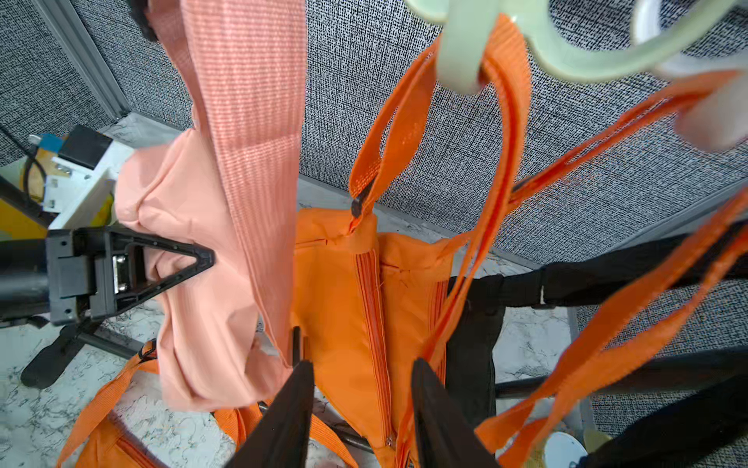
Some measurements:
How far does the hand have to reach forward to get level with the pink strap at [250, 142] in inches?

1.5

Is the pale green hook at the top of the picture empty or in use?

In use

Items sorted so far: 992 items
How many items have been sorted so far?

992 items

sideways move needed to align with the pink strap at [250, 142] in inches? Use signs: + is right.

-1.7

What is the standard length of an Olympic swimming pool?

50 metres

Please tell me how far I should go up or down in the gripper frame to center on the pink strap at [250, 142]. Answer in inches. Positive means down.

-2.8

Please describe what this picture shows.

Orange, pink and black fabric items with long straps are seen from above near pale hooks, with a black robotic gripper at the left, a marble-patterned surface below and grey textured panels behind.

